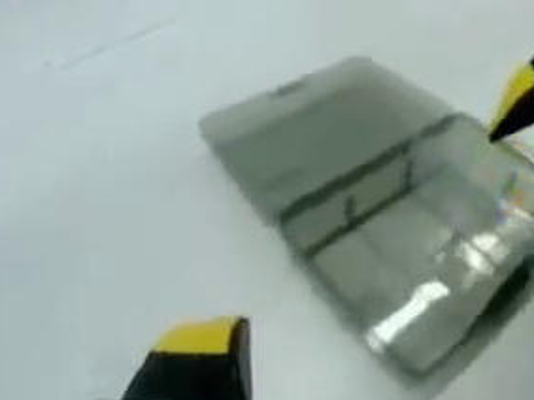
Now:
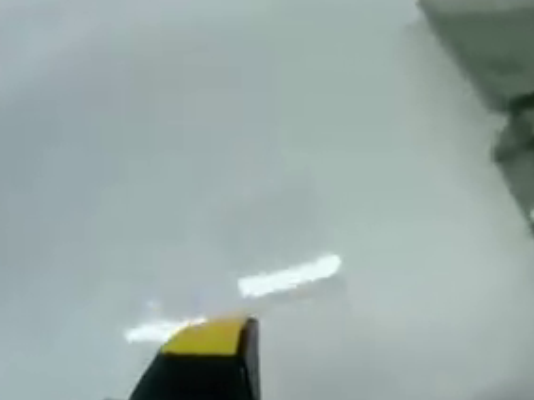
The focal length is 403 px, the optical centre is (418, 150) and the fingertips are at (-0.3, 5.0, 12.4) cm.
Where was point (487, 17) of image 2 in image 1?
[266, 129]
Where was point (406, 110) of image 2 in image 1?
[209, 242]
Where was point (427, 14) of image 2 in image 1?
[211, 144]
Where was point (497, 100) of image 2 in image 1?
[270, 214]
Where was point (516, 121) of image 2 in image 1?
[286, 231]
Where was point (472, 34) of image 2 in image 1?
[251, 152]
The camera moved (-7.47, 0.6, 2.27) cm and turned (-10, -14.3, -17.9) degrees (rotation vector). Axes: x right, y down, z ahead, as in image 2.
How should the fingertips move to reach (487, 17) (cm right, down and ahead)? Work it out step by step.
In image 1: (266, 129)
Lens distortion: too large to triangulate
Depth ≈ 28.6 cm
Right of the camera ≈ 5.1 cm
Down from the camera ≈ -9.9 cm
From the fingertips = (right, down, depth) - fingertips = (5.1, -9.9, 28.6) - (-0.3, 5.0, 12.4) = (5.4, -14.9, 16.2) cm
Would the fingertips close on that exact spot? no
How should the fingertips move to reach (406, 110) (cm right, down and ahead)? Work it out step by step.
In image 1: (209, 242)
Lens distortion: too large to triangulate
Depth ≈ 25.0 cm
Right of the camera = (x - centre x) * depth / focal length = (406 - 418) * 25.0 / 403 = -0.7 cm
Down from the camera = (y - centre y) * depth / focal length = (110 - 150) * 25.0 / 403 = -2.5 cm
From the fingertips = (right, down, depth) - fingertips = (-0.7, -2.5, 25.0) - (-0.3, 5.0, 12.4) = (-0.4, -7.5, 12.6) cm
Would the fingertips close on that exact spot? no
